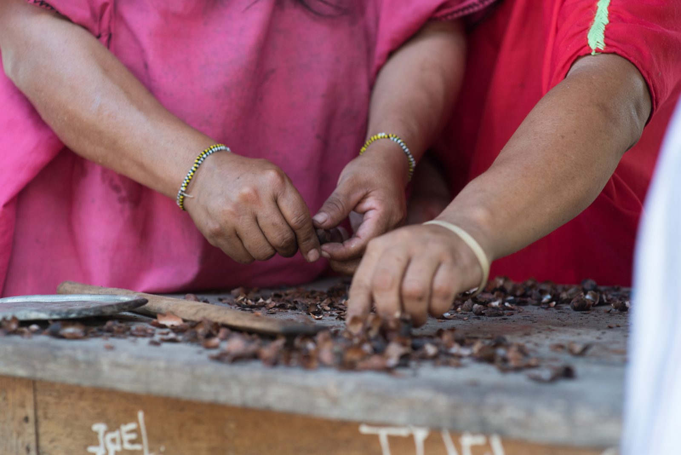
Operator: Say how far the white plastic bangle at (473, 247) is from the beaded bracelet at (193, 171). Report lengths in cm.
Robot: 32.0 centimeters
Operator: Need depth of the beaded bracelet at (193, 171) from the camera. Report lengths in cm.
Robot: 86.9 centimeters
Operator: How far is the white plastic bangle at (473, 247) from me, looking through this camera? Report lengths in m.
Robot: 0.647 meters
